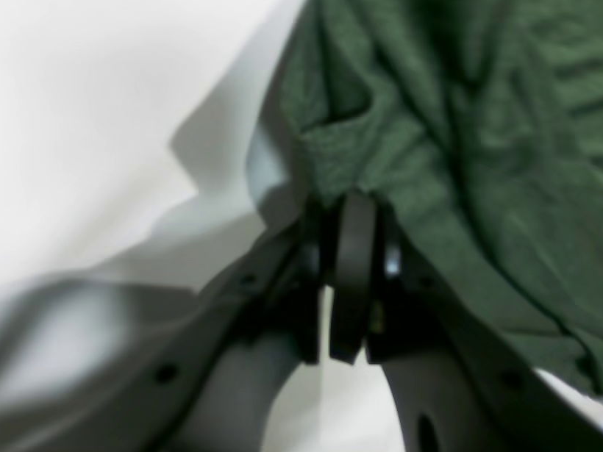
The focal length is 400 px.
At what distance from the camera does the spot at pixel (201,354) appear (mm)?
Approximately 67 millimeters.
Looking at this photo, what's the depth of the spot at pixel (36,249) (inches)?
Approximately 3.7 inches.
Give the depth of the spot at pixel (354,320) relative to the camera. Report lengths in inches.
Approximately 3.7 inches.
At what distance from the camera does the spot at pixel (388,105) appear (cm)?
Approximately 13.0 centimeters.
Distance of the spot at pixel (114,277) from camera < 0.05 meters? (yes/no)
No.
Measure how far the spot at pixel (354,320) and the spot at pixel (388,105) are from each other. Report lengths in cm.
Approximately 7.3 centimeters.
